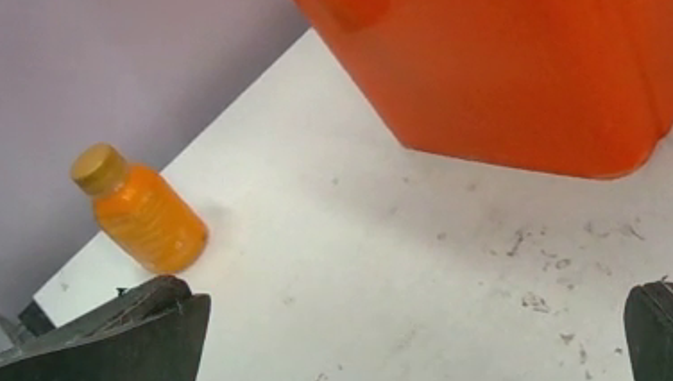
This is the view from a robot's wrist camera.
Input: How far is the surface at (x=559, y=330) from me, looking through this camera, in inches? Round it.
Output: 18 in
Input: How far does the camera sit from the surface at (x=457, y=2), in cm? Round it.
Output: 45 cm
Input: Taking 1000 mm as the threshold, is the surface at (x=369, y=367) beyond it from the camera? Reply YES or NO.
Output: NO
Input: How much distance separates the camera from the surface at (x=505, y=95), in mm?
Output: 501 mm
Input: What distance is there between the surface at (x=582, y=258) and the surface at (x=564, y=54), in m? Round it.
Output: 0.13 m
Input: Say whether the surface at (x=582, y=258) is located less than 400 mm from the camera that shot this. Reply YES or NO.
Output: NO
